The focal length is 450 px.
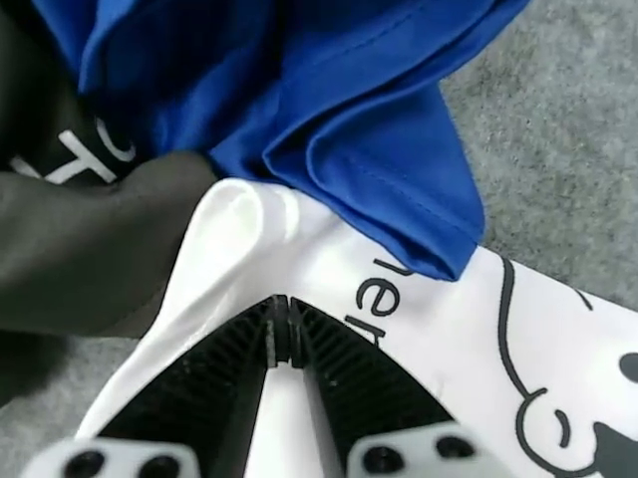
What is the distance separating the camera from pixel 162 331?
0.119 metres

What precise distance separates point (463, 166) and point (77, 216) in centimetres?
10.4

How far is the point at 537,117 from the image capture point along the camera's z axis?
0.142 m

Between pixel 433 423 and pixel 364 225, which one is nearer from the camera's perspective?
pixel 433 423

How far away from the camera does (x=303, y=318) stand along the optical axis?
0.393 ft

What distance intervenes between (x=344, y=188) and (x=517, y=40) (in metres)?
0.075

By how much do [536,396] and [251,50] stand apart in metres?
0.127

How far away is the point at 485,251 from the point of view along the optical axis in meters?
0.137

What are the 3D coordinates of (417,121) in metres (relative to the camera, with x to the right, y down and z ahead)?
(0.032, -0.033, 0.131)

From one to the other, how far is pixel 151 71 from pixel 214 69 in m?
0.016

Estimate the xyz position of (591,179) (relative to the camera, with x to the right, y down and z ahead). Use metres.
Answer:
(0.090, -0.017, 0.143)

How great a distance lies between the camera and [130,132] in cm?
11.7

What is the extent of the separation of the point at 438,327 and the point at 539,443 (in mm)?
46

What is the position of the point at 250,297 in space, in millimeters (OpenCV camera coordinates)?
(-16, 18, 130)

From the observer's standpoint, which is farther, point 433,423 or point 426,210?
point 426,210

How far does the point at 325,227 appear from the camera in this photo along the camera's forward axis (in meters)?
0.128

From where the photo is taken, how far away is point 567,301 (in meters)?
0.136

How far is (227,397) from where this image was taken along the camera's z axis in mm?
91

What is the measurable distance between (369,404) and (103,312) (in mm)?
73

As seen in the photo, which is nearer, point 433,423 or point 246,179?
point 433,423

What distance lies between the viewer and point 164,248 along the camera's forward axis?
11.9 cm
